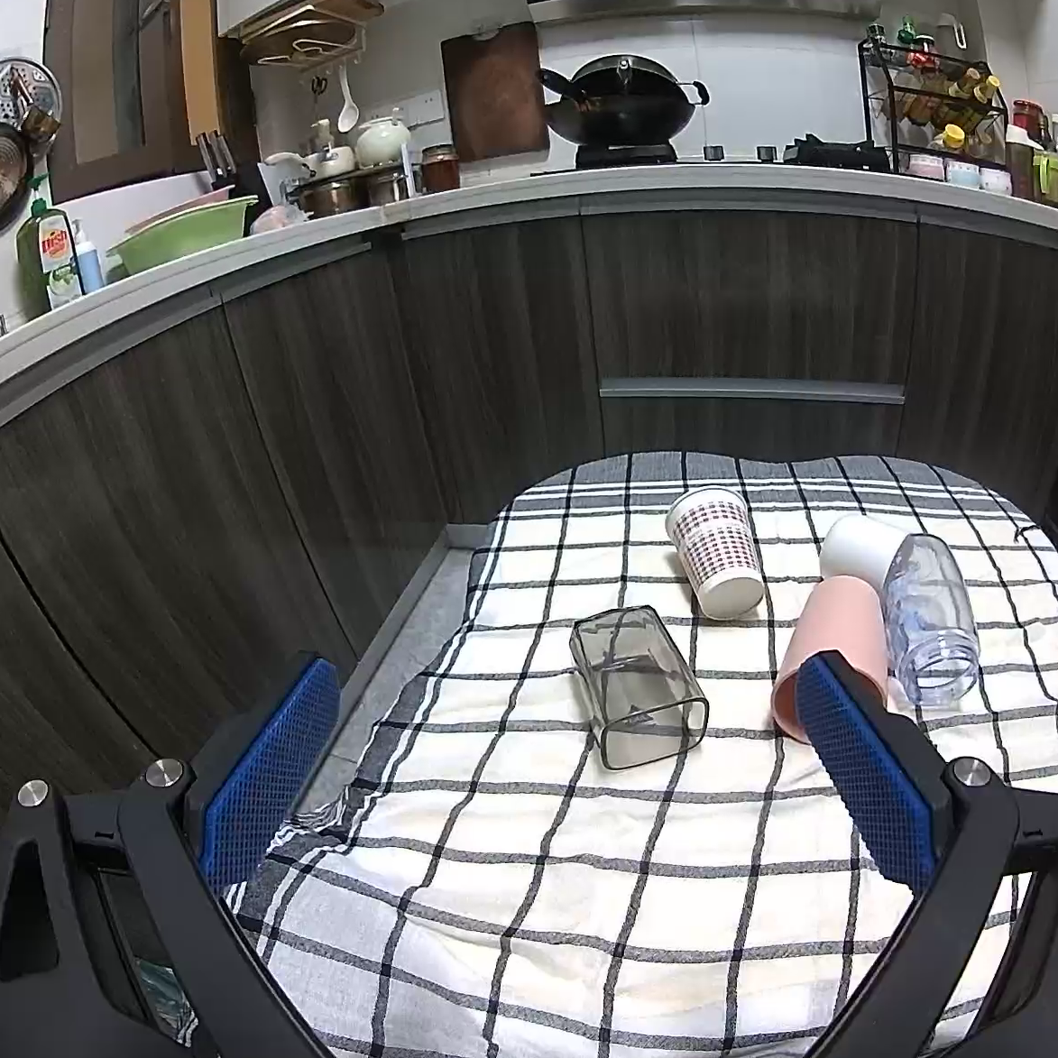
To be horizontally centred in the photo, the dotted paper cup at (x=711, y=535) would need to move left.
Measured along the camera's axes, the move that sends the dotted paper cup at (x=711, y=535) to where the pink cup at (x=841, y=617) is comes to 6.5 cm right, 4.8 cm down and 10.4 cm back.
